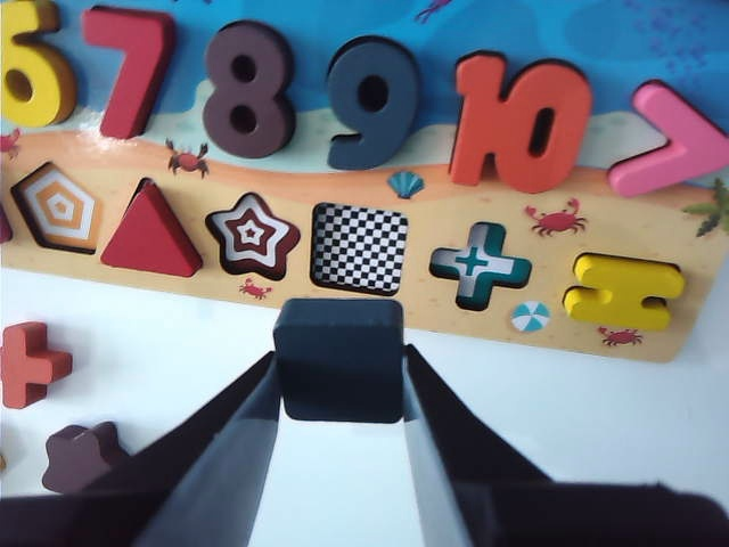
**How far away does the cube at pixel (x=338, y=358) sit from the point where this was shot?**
0.116 metres

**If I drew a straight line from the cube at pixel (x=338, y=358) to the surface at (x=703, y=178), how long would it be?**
0.131 metres

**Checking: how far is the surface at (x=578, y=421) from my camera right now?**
0.209 metres

